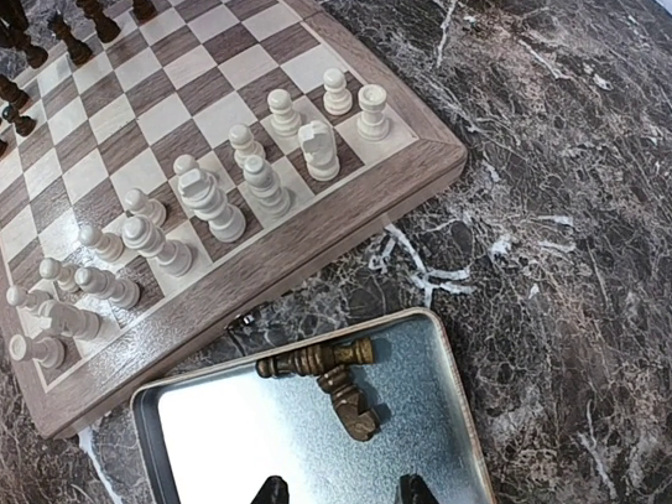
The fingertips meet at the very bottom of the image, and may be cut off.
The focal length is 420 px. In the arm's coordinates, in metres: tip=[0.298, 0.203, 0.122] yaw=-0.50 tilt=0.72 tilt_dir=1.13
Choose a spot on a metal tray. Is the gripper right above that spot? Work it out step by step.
Metal tray: at (222, 427)
Going straight down, the gripper lands at: (354, 444)
Gap right in the image: about -0.069 m
Gap up in the image: about 0.007 m
Image right, in the arm's axes = (cos(yaw), sin(yaw)) = (cos(-0.50), sin(-0.50)) = (0.878, -0.479)
Image up, in the arm's axes = (-sin(yaw), cos(yaw)) = (0.479, 0.878)
Move = gap right * image right + gap up * image up = -0.069 * (0.878, -0.479) + 0.007 * (0.479, 0.878) = (-0.057, 0.039) m
New position = tip + move = (0.298, 0.203) + (-0.057, 0.039) = (0.241, 0.242) m
Length of the move = sqrt((-0.057)^2 + 0.039^2) = 0.069 m
Lined up (within 0.02 m)? 0.069 >= 0.02, so no
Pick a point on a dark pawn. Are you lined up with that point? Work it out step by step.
Dark pawn: at (78, 52)
Going straight down, the gripper lands at: (354, 444)
Gap right in the image: about -0.200 m
Gap up in the image: about 0.253 m
Image right, in the arm's axes = (cos(yaw), sin(yaw)) = (cos(-0.50), sin(-0.50)) = (0.878, -0.479)
Image up, in the arm's axes = (-sin(yaw), cos(yaw)) = (0.479, 0.878)
Move = gap right * image right + gap up * image up = -0.200 * (0.878, -0.479) + 0.253 * (0.479, 0.878) = (-0.054, 0.318) m
New position = tip + move = (0.298, 0.203) + (-0.054, 0.318) = (0.244, 0.521) m
Length of the move = sqrt((-0.054)^2 + 0.318^2) = 0.323 m
Lined up (within 0.02 m)? 0.323 >= 0.02, so no
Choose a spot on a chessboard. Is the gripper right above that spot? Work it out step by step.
Chessboard: at (161, 93)
Going straight down, the gripper lands at: (354, 444)
Gap right in the image: about -0.119 m
Gap up in the image: about 0.203 m
Image right, in the arm's axes = (cos(yaw), sin(yaw)) = (cos(-0.50), sin(-0.50)) = (0.878, -0.479)
Image up, in the arm's axes = (-sin(yaw), cos(yaw)) = (0.479, 0.878)
Move = gap right * image right + gap up * image up = -0.119 * (0.878, -0.479) + 0.203 * (0.479, 0.878) = (-0.007, 0.235) m
New position = tip + move = (0.298, 0.203) + (-0.007, 0.235) = (0.291, 0.438) m
Length of the move = sqrt((-0.007)^2 + 0.235^2) = 0.235 m
Lined up (within 0.02 m)? 0.235 >= 0.02, so no
